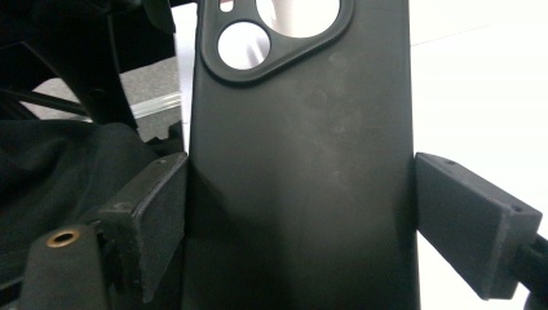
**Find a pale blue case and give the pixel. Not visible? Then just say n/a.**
n/a

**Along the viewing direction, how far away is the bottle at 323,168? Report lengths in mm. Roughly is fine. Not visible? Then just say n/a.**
n/a

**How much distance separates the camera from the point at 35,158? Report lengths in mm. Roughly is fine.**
285 mm.

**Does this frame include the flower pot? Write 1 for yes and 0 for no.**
0

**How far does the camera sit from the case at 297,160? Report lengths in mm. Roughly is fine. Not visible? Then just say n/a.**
82 mm.

